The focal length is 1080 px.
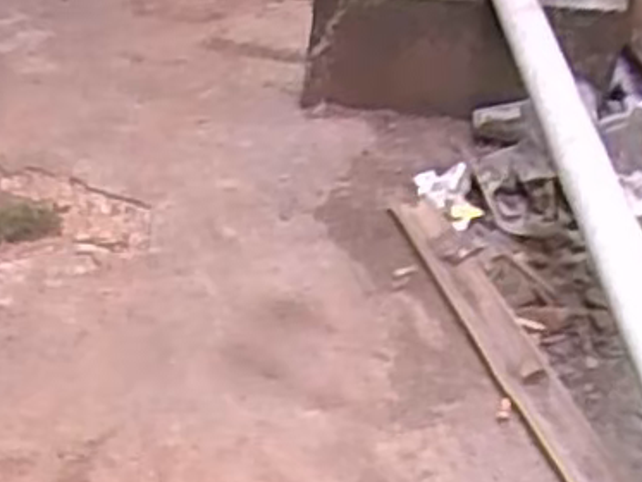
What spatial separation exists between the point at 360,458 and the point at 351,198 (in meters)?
0.431

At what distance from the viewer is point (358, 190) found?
1.331 m

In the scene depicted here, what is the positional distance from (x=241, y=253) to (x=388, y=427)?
29.3 centimetres

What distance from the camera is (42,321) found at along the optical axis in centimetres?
107.5

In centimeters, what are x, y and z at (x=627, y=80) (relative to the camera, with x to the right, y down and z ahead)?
(36.7, -19.5, 143.8)

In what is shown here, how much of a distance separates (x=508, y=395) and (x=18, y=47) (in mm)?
968

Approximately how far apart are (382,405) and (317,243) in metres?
0.262

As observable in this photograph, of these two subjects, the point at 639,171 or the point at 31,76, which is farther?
the point at 31,76

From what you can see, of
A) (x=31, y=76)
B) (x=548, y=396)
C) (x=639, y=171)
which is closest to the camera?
(x=548, y=396)

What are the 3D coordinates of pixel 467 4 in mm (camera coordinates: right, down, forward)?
(165, -277, 1347)

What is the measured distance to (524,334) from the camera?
110.2 cm

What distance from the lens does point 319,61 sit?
145.9 centimetres

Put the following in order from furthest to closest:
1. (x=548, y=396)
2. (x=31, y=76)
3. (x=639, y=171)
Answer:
(x=31, y=76)
(x=639, y=171)
(x=548, y=396)

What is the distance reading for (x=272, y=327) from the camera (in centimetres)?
109.8

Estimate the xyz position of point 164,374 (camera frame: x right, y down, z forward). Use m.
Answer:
(-0.151, 0.129, 1.031)

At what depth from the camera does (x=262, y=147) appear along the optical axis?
1384 millimetres

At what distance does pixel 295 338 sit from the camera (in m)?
1.088

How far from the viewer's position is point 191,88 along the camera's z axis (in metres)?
1.525

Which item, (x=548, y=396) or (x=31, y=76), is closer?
(x=548, y=396)

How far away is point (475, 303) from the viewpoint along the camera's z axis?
3.725ft

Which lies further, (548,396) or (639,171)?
(639,171)

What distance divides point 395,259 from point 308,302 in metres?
0.123

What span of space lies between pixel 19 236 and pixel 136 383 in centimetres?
28.6
